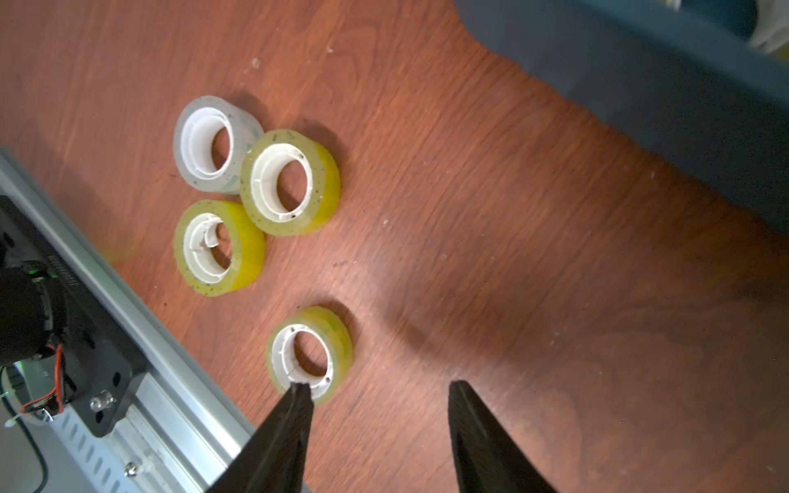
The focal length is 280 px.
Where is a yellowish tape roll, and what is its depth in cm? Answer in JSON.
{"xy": [283, 146], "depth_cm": 13.3}
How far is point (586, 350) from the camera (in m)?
0.12
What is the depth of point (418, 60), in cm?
12.8
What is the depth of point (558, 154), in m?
0.11
